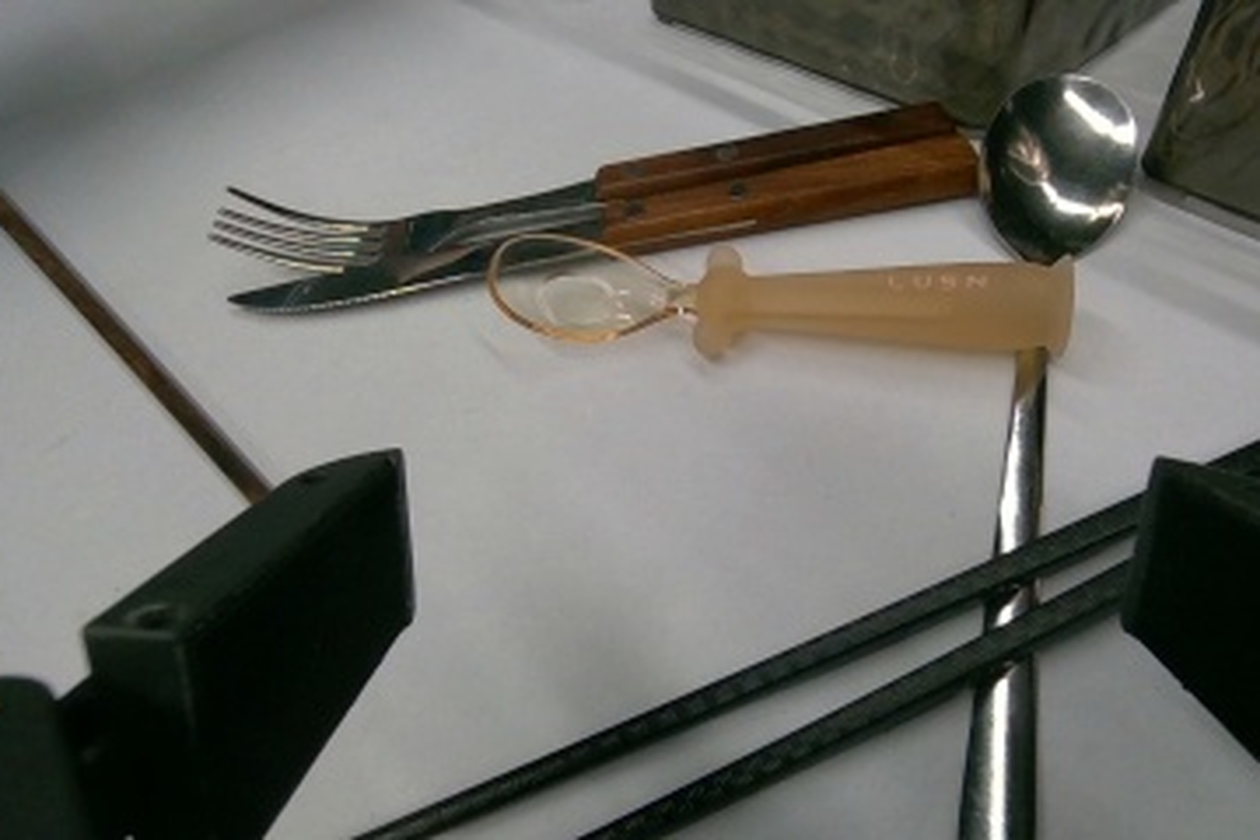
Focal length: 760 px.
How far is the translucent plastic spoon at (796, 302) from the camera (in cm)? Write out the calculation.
Actual size ≈ 13.7 cm
Opposite edges: (491, 288), (1068, 316)
Size in pixels = √((1068 − 491)² + (316 − 288)²) = 578 px
Distance from the camera = focal length × actual size / size in pixels = 760 × 13.7 / 578 = 18.0 cm
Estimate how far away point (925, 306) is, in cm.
15.6
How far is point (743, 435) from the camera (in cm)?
15.9
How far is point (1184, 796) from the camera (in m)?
0.109
